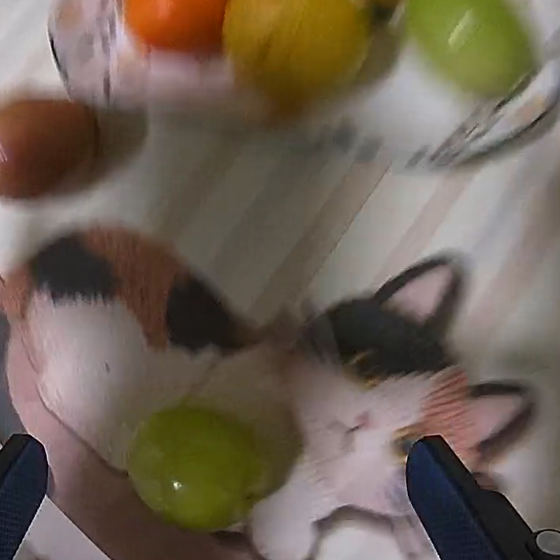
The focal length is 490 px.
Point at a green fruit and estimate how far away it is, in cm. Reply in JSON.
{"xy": [201, 467], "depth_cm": 18.1}
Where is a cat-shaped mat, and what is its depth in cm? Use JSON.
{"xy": [102, 339], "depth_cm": 24.8}
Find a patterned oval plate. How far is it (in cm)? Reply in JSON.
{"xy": [489, 134], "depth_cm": 16.7}
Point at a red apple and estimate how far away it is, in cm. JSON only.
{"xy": [37, 147], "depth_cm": 20.9}
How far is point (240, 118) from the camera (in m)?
0.210
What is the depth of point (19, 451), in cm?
9.7
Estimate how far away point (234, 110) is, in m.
0.214
